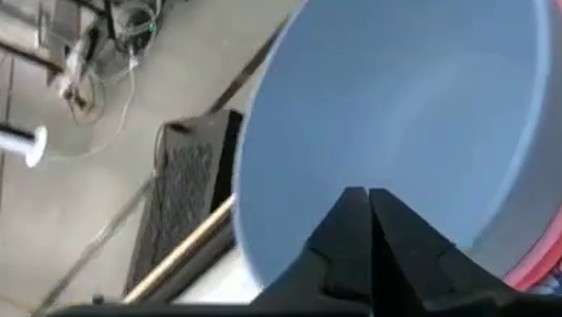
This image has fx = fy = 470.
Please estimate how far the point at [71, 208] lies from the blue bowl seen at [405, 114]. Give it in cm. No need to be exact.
~290 centimetres
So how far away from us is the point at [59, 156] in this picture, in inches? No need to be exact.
~126 inches
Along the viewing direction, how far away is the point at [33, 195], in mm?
~3275 millimetres
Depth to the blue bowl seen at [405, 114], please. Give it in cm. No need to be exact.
~23 centimetres
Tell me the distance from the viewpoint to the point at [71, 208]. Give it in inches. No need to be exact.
~111 inches
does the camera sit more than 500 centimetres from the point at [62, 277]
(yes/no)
no
